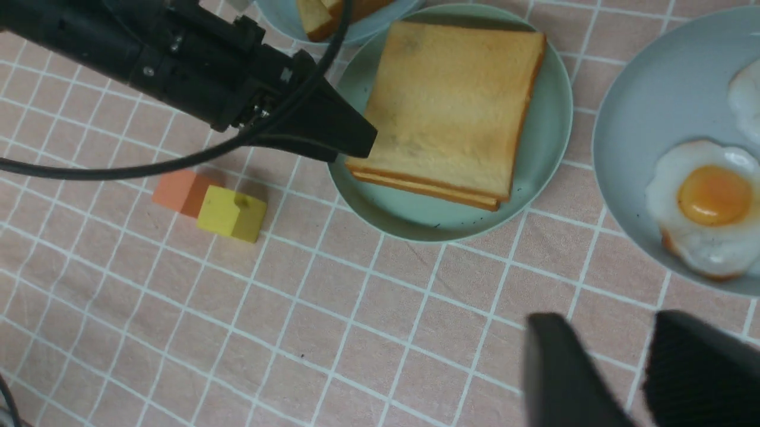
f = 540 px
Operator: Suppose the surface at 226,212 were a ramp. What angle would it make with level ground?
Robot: Approximately 3 deg
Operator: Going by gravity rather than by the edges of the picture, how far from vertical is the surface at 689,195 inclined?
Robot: Approximately 72 deg
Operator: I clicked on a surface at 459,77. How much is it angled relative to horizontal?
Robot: Approximately 7 deg
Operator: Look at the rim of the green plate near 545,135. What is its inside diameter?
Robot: Approximately 170 millimetres
